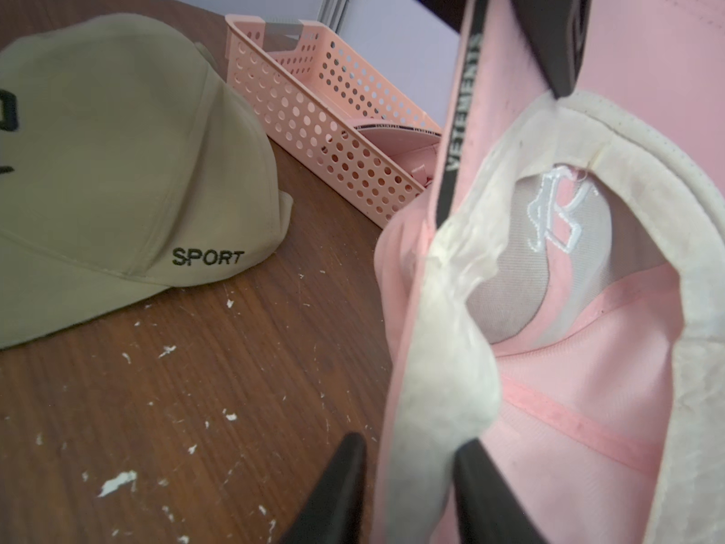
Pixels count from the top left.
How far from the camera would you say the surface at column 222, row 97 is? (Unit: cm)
22.7 centimetres

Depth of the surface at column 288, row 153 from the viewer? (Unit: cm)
41.3 centimetres

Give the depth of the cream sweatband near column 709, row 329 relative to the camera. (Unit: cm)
12.1 centimetres

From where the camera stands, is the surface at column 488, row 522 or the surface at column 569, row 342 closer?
the surface at column 488, row 522

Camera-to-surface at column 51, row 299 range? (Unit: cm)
20.4 centimetres

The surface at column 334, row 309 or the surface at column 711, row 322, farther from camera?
the surface at column 334, row 309

